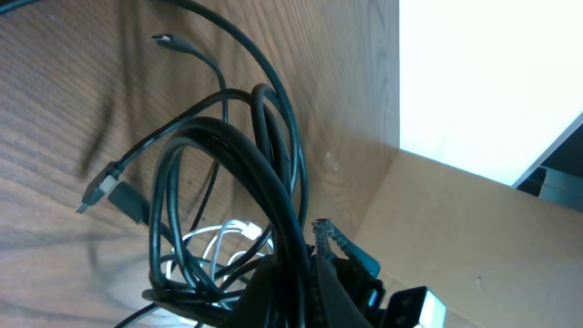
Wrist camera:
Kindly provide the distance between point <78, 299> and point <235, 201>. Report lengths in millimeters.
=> 170 millimeters.
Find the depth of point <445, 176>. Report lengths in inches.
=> 37.9 inches.
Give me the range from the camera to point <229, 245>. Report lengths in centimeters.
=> 37.5 centimeters.
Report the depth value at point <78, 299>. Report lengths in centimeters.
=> 22.7 centimeters.
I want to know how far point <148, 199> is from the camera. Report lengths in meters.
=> 0.247 meters.
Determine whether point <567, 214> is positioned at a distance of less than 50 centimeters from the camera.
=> No.
